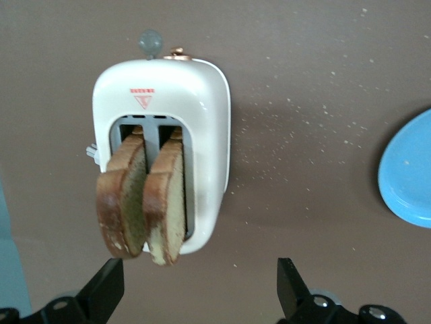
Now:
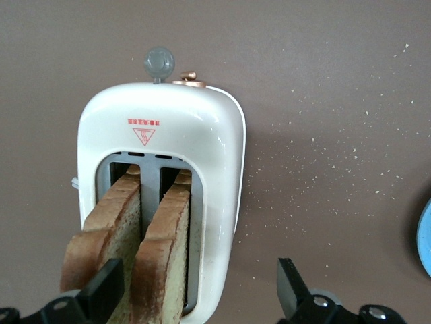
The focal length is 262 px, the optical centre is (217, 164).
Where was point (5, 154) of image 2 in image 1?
[25, 131]
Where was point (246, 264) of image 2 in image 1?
[239, 212]
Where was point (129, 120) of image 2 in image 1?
[131, 90]
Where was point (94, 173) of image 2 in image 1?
[108, 134]
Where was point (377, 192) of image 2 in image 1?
[345, 142]
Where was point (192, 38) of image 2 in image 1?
[178, 16]
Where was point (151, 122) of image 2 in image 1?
[148, 90]
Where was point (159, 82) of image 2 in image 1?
[152, 58]
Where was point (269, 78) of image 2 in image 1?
[247, 48]
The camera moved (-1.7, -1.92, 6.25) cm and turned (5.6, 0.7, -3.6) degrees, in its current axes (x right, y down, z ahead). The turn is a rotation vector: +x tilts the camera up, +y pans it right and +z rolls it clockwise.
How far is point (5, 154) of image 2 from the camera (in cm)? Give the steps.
In image 1: (25, 131)
Lens distortion: small
With the camera's turn undone = (25, 131) rotated by (-5.6, -0.7, 3.6) degrees = (24, 145)
Disparity in x = 24 - 5 = 19 px
Pixels from centre = 24 - 217 = -193 px
Depth = (focal length * move right - pixels from centre * move ahead) / disparity = (262 * (-1.7) - (-193) * 6.25) / 19 = (-445.4 - (-1206.25)) / 19 = 760.85 / 19 = 40.0 cm
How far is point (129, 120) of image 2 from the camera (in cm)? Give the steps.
In image 1: (131, 90)
Lens distortion: small
With the camera's turn undone = (131, 90) rotated by (-5.6, -0.7, 3.6) degrees = (133, 112)
Disparity in y = 112 - 120 = -8 px, too small to triangulate
Depth by eye ~ 18.8 cm
